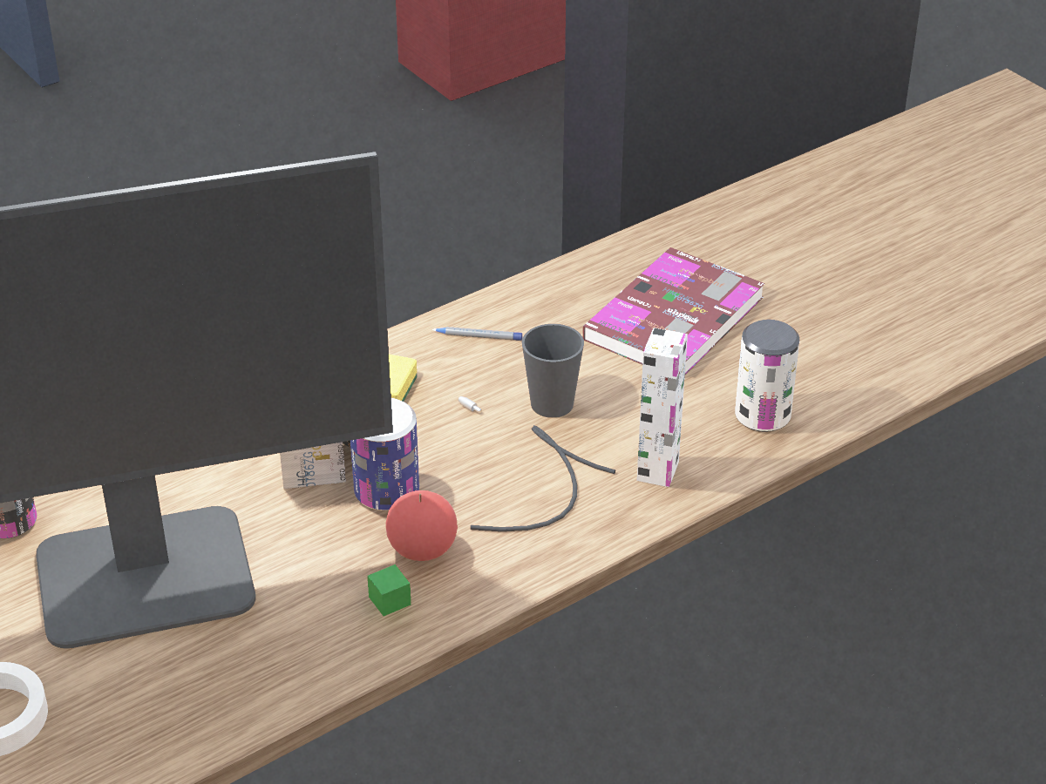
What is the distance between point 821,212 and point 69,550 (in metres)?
1.122

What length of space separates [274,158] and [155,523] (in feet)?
7.700

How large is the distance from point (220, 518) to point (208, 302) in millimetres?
348

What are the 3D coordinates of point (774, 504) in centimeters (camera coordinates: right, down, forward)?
(44.5, 20.0, 340.4)

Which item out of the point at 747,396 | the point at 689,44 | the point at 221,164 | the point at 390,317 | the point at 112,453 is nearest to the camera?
the point at 112,453

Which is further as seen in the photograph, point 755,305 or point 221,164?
point 221,164

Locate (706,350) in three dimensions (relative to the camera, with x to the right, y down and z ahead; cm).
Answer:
(22.6, -5.1, 237.6)

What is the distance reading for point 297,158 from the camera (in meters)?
4.284

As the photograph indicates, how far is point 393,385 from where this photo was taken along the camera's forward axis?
2285 mm

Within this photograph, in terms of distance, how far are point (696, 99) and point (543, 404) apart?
3.502 feet

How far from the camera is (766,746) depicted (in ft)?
9.771

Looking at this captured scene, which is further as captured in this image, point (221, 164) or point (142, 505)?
point (221, 164)

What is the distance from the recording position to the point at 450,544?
207.5 cm

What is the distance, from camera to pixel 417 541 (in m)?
2.049

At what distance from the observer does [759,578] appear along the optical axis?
3261 millimetres

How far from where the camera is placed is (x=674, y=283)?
96.55 inches

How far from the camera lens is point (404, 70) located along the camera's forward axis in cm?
458.5
